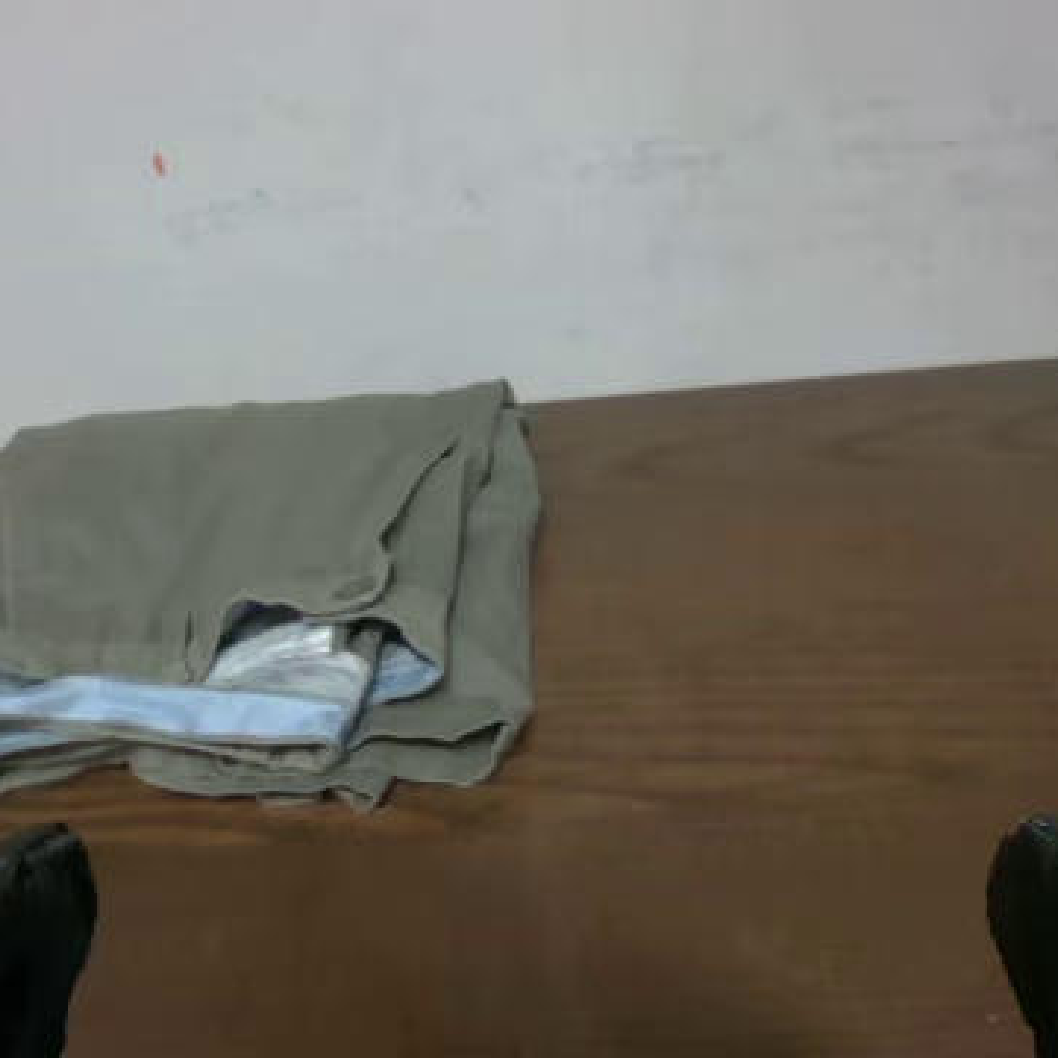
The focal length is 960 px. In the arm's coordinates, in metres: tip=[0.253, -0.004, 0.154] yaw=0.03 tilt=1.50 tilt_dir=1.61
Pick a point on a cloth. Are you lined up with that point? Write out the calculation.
Cloth: pixel (39, 659)
Where the gripper would land if it went straight down: below the image
Offset right in the image ≈ -0.193 m
Offset up in the image ≈ 0.207 m
Image right, in the arm's axes = (cos(yaw), sin(yaw)) = (cos(0.03), sin(0.03)) = (1.000, 0.030)
Image up, in the arm's axes = (-sin(yaw), cos(yaw)) = (-0.030, 1.000)
Move = offset right × image right + offset up × image up = -0.193 × (1.000, 0.030) + 0.207 × (-0.030, 1.000) = (-0.199, 0.201) m
Goal = tip + move = (0.253, -0.004) + (-0.199, 0.201) = (0.054, 0.197) m
Length of the move = √((-0.199)² + 0.201²) = 0.283 m
Lined up (within 0.02 m)? 0.283 ≥ 0.02, so no
